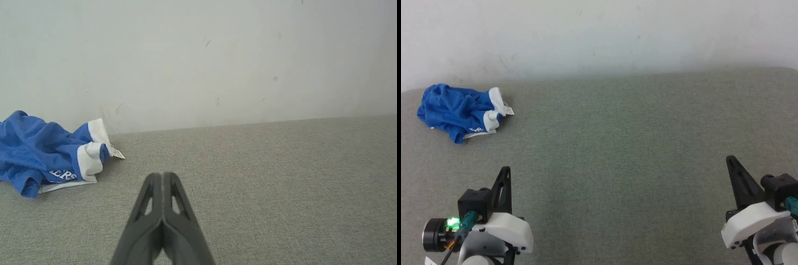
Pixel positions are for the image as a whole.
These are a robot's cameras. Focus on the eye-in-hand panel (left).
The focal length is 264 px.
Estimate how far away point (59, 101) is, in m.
0.584
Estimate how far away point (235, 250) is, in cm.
24.6
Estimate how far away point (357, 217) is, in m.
0.269
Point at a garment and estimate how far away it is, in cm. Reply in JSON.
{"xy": [42, 153], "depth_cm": 31.1}
